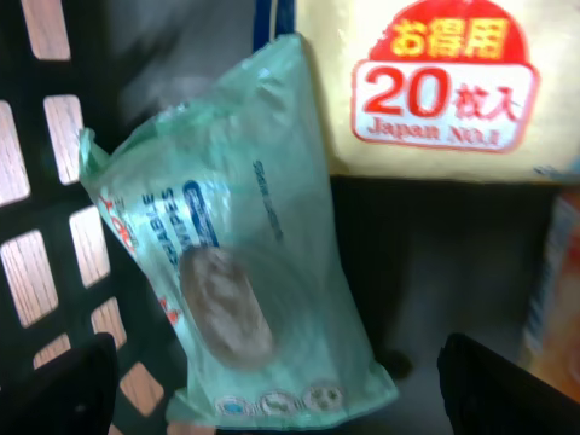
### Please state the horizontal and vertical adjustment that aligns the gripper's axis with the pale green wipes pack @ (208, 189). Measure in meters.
left: 0.016 m, up: 0.035 m

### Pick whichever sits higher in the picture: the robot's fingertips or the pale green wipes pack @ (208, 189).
the pale green wipes pack @ (208, 189)

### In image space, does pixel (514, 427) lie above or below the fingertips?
below

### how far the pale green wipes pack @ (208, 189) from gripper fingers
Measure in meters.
0.044 m

